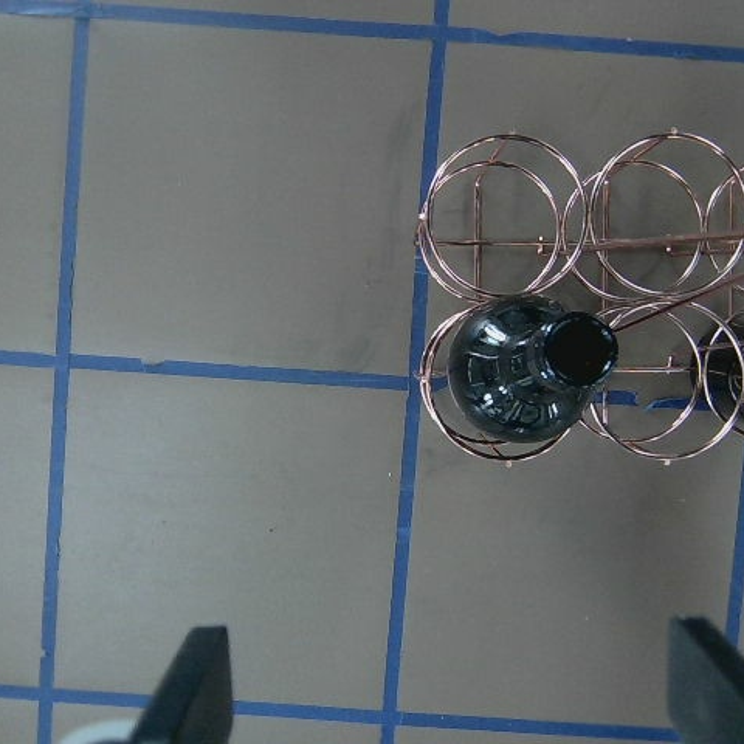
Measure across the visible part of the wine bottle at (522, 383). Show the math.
Actual span ≈ 7.0 cm
Opposite edges: (502, 439), (552, 301)
Apparent span = √((552 - 502)² + (439 - 301)²) = 147 px
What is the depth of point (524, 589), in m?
0.507
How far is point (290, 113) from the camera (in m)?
0.489
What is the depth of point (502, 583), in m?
0.506
